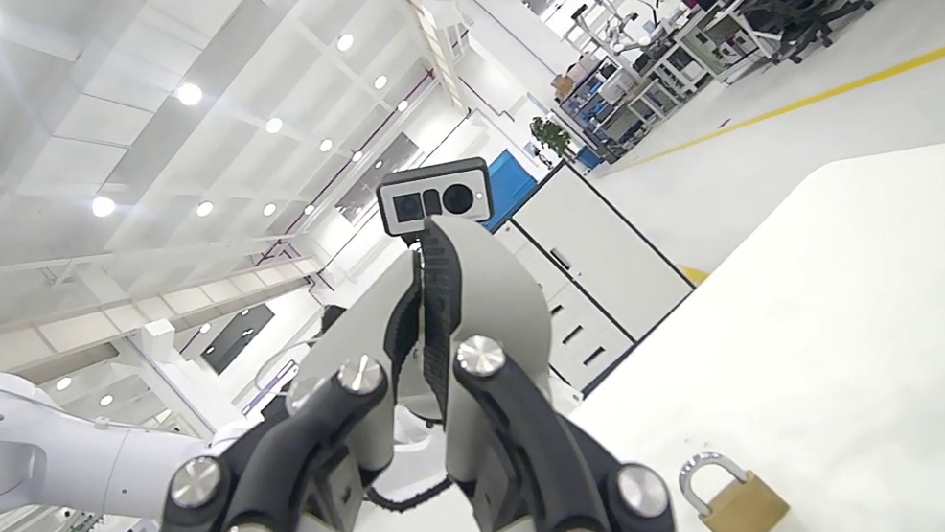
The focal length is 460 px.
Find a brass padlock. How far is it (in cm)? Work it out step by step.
Position in the image: (741, 516)
Opposite edges: (703, 521), (751, 472)
Span in pixels = sqrt((751 - 703)^2 + (521 - 472)^2) = 69 px
Actual span ≈ 4.2 cm
Distance = focal length * actual span / span in pixels = 460 * 4.2 / 69 = 28.0 cm
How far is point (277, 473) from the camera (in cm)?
7.5
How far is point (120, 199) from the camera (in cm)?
484.9
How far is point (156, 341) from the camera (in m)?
5.553
